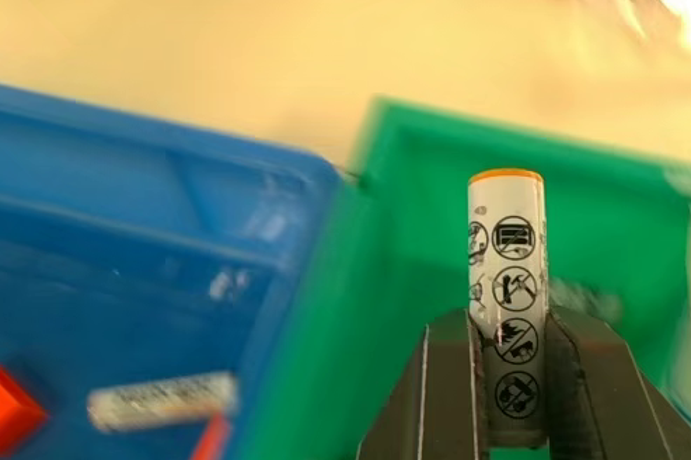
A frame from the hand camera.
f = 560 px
Locate a battery and estimate the distance from the camera (centimeters).

(506, 260), 8.9 centimetres

